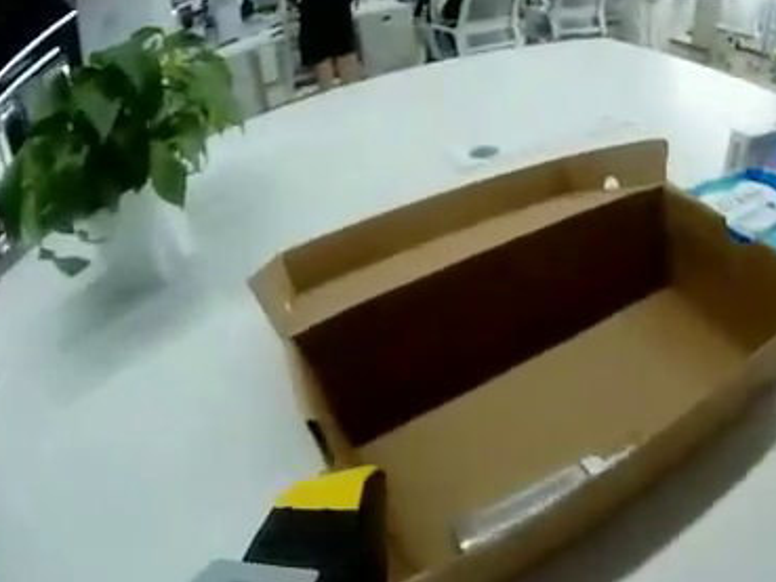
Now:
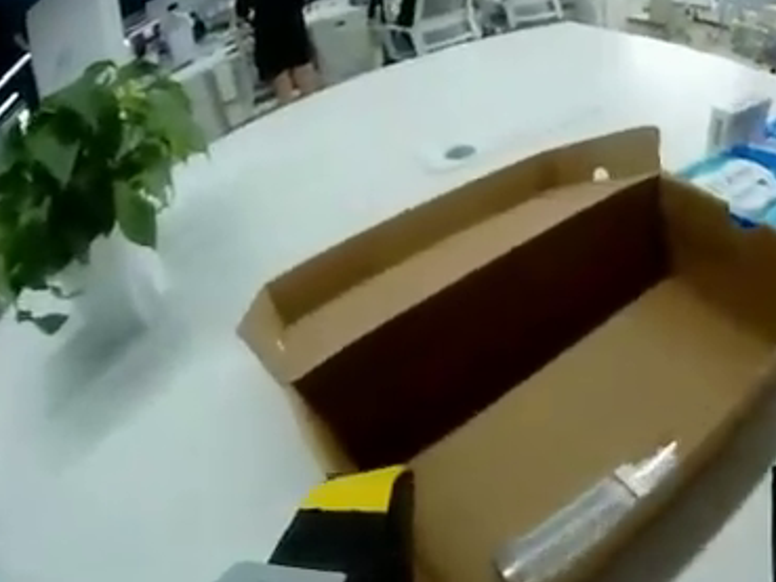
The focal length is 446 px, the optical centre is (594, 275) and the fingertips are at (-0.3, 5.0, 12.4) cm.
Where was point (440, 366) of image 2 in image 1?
[433, 343]
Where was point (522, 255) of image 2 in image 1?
[520, 248]
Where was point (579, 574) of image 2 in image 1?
[530, 546]
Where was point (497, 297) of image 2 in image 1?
[492, 284]
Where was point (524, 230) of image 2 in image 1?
[526, 225]
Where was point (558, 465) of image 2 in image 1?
[530, 449]
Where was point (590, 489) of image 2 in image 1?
[556, 473]
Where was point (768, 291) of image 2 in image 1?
[756, 305]
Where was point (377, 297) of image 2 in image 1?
[383, 273]
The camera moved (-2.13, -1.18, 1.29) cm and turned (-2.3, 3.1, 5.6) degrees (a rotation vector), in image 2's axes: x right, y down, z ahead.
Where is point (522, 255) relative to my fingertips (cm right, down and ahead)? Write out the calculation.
In image 1: (520, 248)
Lens distortion: small
With the camera's turn undone = (520, 248) rotated by (2.3, -3.1, -5.6) degrees = (492, 238)
Shift in x = 492 − 522 = -30 px
Pixels from centre = 492 − 594 = -102 px
Depth = (focal length × move right − pixels from centre × move ahead) ÷ shift = (446 × (-2.13) − (-102) × 1.29) ÷ (-30) = (-949.98 − (-131.58)) ÷ (-30) = -818.4 ÷ (-30) = 27.3 cm
Right of the camera = (x − centre x) × depth ÷ focal length = (522 − 594) × 27.3 ÷ 446 = -4.4 cm
Down from the camera = (y − centre y) × depth ÷ focal length = (255 − 275) × 27.3 ÷ 446 = -1.2 cm
From the fingertips = (right, down, depth) − fingertips = (-4.4, -1.2, 27.3) − (-0.3, 5.0, 12.4) = (-4.1, -6.2, 14.9) cm
Between the fingers? no
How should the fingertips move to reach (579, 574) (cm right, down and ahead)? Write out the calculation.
In image 1: (530, 546)
Lens distortion: too large to triangulate
Depth ≈ 16.4 cm
Right of the camera ≈ -0.7 cm
Down from the camera ≈ 13.2 cm
From the fingertips = (right, down, depth) − fingertips = (-0.7, 13.2, 16.4) − (-0.3, 5.0, 12.4) = (-0.4, 8.2, 4.0) cm
Between the fingers? no
